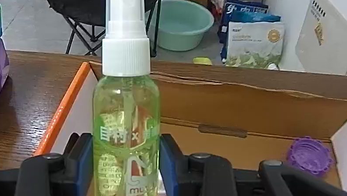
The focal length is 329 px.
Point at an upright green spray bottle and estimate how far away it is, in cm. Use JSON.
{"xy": [125, 119], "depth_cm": 13.3}
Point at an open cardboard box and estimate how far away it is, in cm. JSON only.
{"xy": [239, 106], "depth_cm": 34.6}
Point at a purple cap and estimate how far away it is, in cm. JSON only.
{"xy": [307, 151], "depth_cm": 31.3}
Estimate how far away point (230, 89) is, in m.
0.337
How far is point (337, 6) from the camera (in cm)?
105.7
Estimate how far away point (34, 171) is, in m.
0.090
